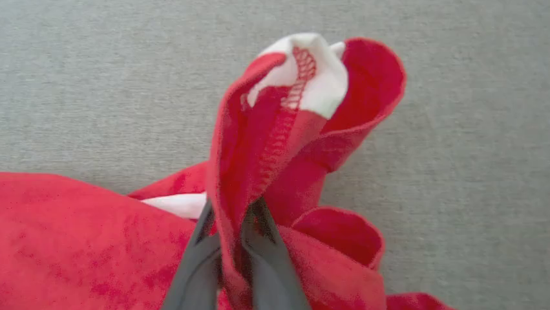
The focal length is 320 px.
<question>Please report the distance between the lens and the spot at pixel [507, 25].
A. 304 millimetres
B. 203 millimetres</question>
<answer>B.</answer>
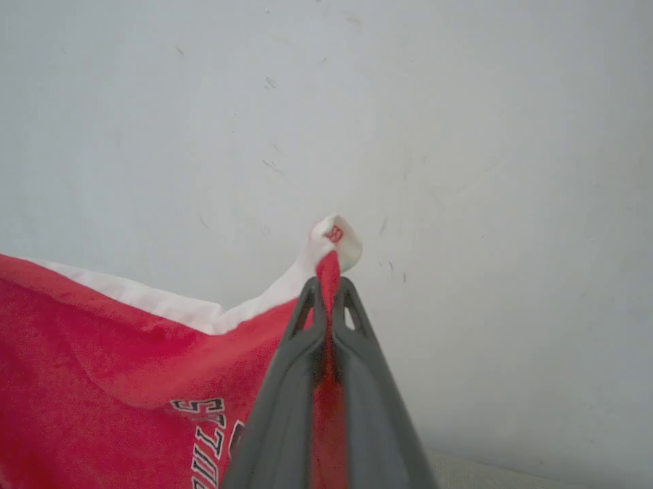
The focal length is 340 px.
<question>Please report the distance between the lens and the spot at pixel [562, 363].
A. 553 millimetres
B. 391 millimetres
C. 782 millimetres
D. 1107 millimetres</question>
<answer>B.</answer>
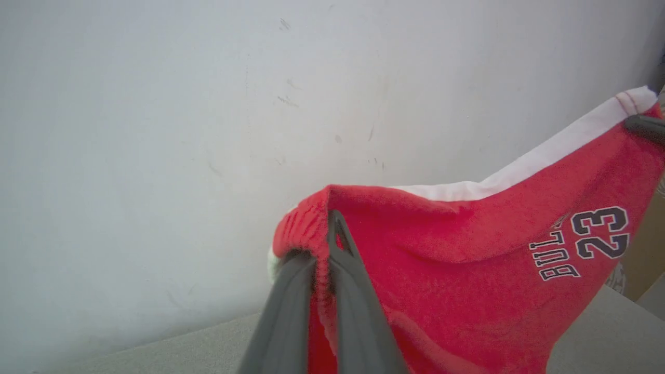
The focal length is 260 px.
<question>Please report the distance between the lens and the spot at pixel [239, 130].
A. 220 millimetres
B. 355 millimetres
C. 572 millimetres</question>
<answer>B.</answer>
